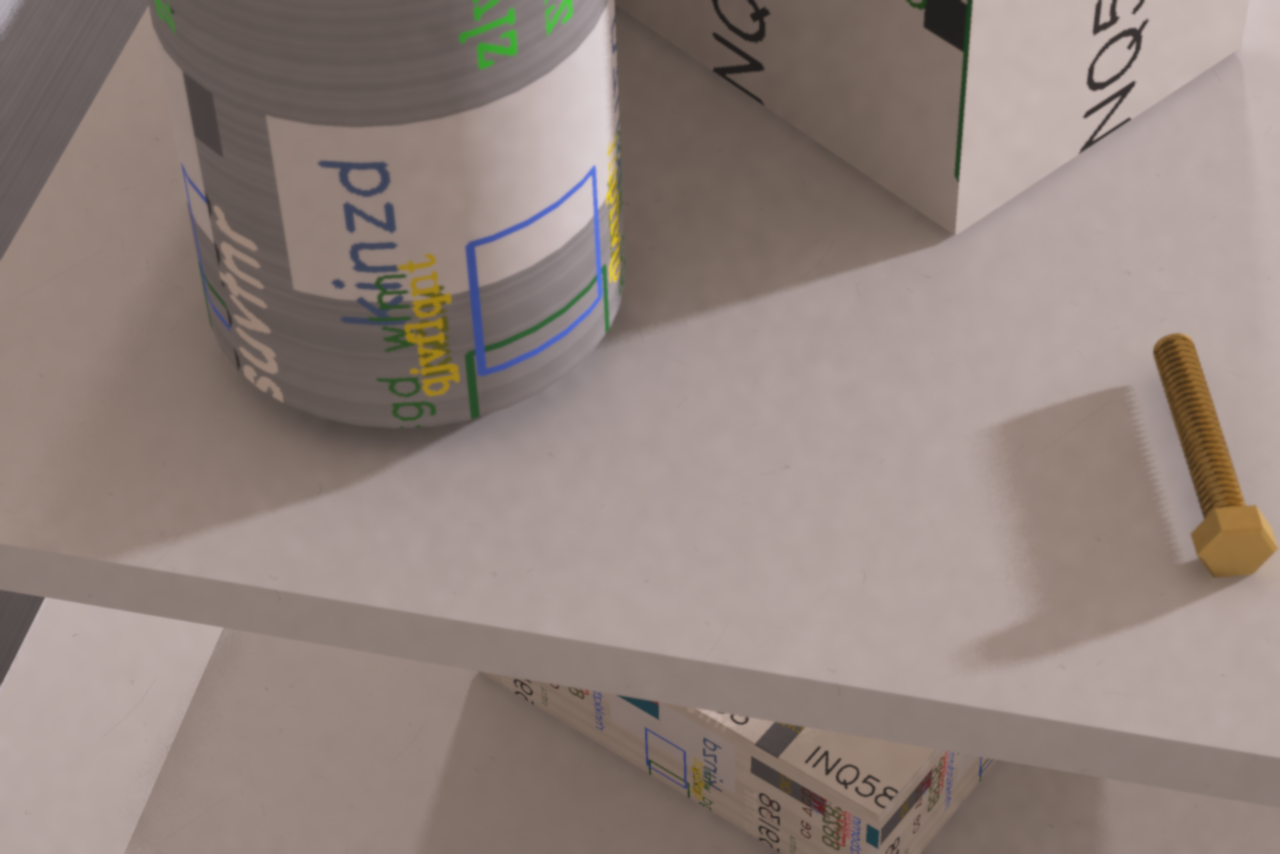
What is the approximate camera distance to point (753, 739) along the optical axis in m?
0.48

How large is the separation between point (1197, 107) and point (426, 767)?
19.2 cm

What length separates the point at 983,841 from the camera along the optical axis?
503 millimetres

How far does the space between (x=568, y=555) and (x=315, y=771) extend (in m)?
0.16

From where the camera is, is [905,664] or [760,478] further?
[760,478]

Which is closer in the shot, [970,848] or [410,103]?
[410,103]

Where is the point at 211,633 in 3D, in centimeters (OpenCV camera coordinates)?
(-11.4, 5.5, 73.5)

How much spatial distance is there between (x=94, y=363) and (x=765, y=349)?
97 millimetres

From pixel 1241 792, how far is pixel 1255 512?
3.7 cm

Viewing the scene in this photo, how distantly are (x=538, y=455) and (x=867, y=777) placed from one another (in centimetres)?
12.4

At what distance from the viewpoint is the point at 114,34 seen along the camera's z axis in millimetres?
1140

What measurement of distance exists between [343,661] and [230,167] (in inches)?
7.83

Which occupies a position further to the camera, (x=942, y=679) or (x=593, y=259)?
(x=593, y=259)

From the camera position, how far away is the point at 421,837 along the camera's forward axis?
0.51 metres

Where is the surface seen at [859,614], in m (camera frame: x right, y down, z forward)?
(0.029, 0.025, 0.361)

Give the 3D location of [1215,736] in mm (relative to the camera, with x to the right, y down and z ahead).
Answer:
(72, 39, 346)

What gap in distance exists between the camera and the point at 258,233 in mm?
359

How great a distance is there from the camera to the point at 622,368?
0.39 meters

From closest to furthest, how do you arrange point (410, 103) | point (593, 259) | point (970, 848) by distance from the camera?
point (410, 103)
point (593, 259)
point (970, 848)

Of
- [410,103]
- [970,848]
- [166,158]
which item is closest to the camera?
[410,103]

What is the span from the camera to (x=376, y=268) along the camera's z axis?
35.7 centimetres

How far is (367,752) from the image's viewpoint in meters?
0.52

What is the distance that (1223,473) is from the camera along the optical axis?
367 millimetres
